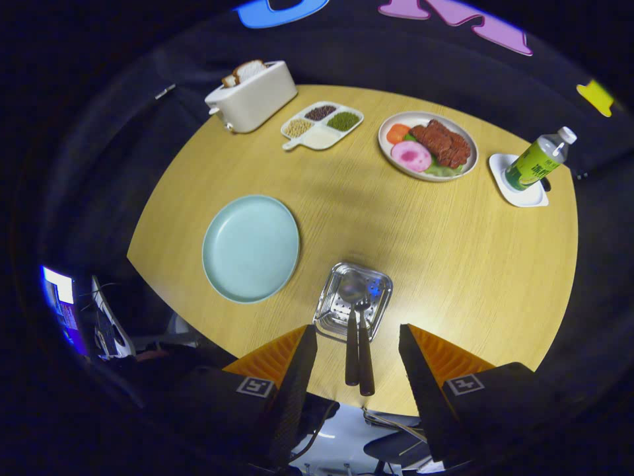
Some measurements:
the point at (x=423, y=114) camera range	36.5 cm
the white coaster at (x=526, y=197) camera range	27.1 cm
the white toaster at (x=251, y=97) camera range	39.0 cm
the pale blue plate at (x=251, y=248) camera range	38.3 cm
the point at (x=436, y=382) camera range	6.3 cm
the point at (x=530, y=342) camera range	19.5 cm
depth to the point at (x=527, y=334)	20.4 cm
